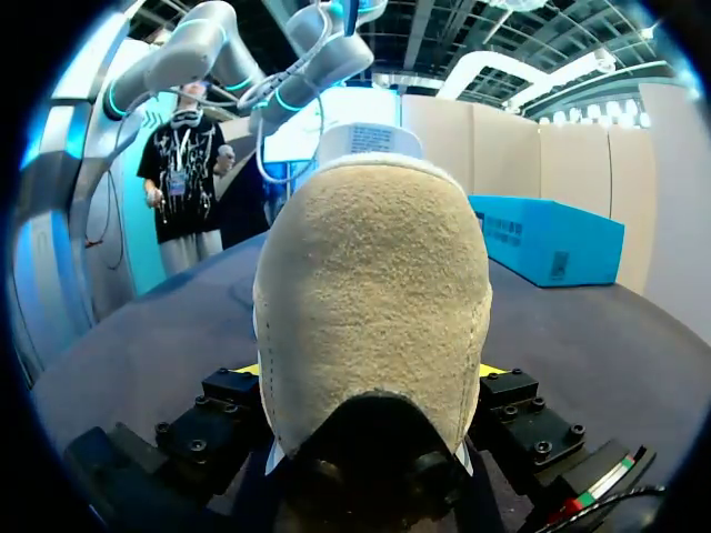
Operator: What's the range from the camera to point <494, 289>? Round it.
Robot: About 31 cm.
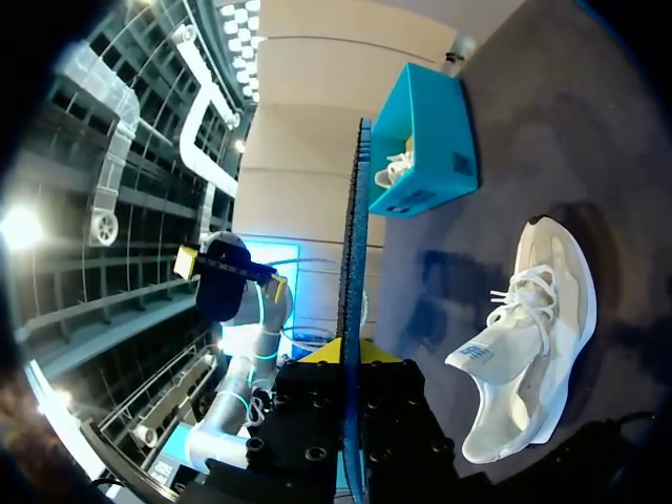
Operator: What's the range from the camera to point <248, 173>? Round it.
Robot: About 186 cm.
